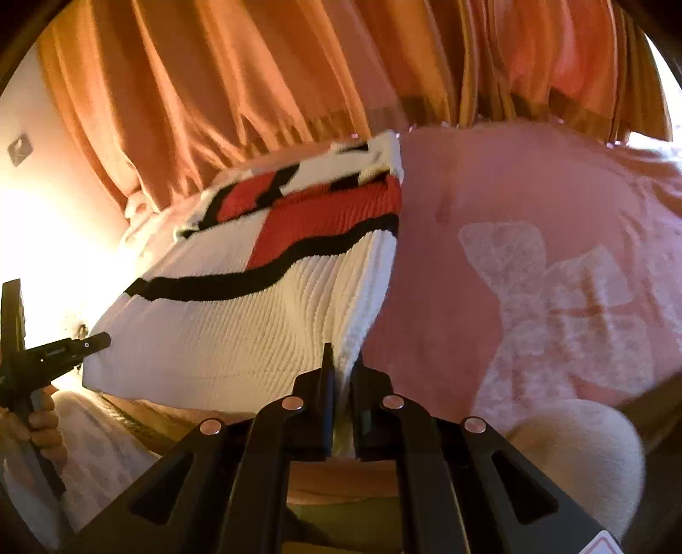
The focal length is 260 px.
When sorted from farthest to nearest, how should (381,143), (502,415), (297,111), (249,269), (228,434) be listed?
1. (297,111)
2. (381,143)
3. (249,269)
4. (502,415)
5. (228,434)

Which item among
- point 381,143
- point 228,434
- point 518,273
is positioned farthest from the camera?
point 381,143

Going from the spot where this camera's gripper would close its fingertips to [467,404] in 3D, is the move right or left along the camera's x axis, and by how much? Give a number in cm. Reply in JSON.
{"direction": "right", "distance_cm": 9.7}

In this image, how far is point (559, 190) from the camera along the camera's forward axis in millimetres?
279

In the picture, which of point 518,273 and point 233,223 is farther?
point 233,223

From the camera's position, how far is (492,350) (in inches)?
7.75

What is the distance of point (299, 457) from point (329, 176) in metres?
0.411

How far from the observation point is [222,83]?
43.3 centimetres

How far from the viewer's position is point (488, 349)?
0.653 feet

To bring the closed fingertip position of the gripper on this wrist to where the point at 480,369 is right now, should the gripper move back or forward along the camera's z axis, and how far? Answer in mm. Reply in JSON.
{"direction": "forward", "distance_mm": 61}

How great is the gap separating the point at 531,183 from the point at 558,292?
8.05 inches

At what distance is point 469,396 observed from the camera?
0.179 metres

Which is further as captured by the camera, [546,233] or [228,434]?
[546,233]

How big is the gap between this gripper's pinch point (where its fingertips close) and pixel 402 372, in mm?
101

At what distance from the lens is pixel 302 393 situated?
83 millimetres

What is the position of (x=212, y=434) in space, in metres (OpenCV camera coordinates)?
(-0.038, 0.044, 0.062)

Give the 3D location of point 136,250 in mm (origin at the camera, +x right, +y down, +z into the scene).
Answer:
(-565, -96, 553)

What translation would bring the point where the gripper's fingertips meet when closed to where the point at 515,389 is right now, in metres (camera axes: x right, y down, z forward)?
(0.139, 0.048, 0.039)

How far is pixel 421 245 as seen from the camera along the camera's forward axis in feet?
0.949

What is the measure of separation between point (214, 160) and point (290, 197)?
38.3cm

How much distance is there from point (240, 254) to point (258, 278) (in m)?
0.079

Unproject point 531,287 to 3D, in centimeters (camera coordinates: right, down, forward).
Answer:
(19.3, 0.1, 21.9)

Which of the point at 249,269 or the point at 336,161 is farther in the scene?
the point at 336,161

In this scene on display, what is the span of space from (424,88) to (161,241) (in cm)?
70.8

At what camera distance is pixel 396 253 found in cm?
29.0

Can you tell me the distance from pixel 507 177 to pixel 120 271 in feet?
2.883

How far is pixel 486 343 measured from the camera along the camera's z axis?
0.665ft
